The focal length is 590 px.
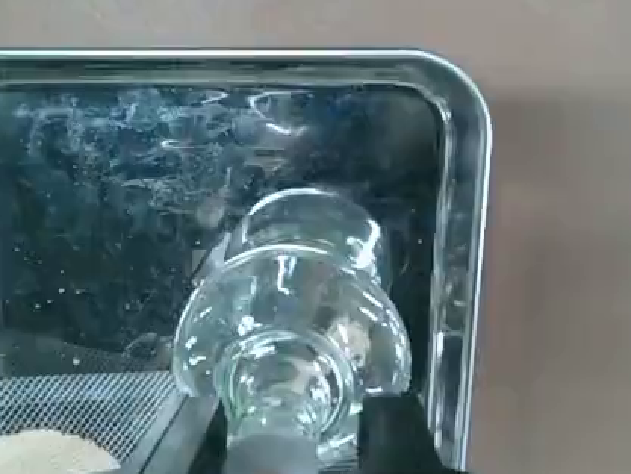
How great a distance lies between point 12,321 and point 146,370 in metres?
0.057

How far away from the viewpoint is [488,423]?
0.794 ft

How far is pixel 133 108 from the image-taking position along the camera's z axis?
21.3cm

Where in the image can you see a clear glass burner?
(292, 326)

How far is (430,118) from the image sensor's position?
0.206 metres

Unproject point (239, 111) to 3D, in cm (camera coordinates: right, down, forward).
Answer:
(-2.7, -4.5, 21.1)

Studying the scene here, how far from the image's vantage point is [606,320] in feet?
0.740

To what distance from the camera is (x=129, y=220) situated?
0.740 ft

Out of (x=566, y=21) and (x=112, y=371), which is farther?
(x=112, y=371)

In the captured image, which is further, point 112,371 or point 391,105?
point 112,371

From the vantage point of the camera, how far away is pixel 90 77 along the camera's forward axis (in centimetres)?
20.8

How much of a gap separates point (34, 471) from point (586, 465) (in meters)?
0.231

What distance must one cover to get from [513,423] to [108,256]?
0.178 metres

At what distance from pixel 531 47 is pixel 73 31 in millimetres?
160

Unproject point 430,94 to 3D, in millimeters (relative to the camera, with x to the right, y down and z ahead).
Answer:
(40, -49, 201)

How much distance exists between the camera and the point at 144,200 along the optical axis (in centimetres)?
22.3

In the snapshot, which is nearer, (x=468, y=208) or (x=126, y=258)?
(x=468, y=208)

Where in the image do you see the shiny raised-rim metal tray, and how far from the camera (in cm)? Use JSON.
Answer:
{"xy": [460, 190], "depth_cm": 20.6}

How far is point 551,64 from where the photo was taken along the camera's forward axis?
7.88 inches
